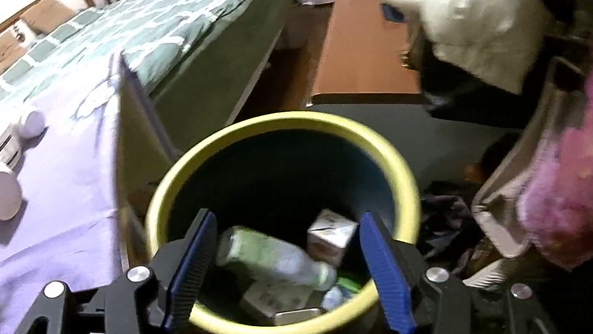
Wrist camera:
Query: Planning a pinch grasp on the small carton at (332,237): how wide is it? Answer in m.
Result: about 0.053 m
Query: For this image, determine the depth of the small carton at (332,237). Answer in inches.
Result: about 13.9 in
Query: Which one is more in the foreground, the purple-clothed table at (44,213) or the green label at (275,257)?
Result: the purple-clothed table
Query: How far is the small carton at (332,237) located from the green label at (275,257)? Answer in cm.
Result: about 7.3 cm
